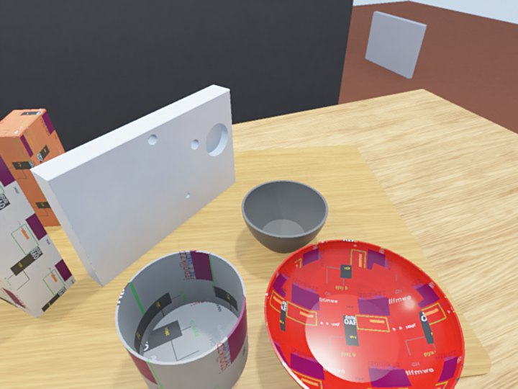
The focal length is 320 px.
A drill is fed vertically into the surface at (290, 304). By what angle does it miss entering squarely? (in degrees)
38°.

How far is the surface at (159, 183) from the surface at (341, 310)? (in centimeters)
20.5 cm.

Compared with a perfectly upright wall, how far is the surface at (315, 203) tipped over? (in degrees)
17°.

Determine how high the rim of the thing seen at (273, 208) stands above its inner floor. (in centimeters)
4.1 cm.

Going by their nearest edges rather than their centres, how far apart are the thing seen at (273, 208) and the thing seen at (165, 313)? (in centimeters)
5.8 cm.

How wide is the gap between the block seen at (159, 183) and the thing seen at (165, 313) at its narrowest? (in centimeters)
7.0 cm.

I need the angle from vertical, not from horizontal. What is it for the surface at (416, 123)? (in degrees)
90°.

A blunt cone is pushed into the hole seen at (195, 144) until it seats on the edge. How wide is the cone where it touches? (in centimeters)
1.1 cm.

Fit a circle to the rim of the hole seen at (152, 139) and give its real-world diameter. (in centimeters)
1.0 cm.

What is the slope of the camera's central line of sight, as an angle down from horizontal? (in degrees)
39°.

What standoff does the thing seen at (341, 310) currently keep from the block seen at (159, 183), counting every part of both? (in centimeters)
13.8 cm.

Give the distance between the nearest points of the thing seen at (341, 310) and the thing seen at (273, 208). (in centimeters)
0.9 cm.

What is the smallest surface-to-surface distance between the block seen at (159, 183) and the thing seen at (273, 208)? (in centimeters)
6.1 cm.

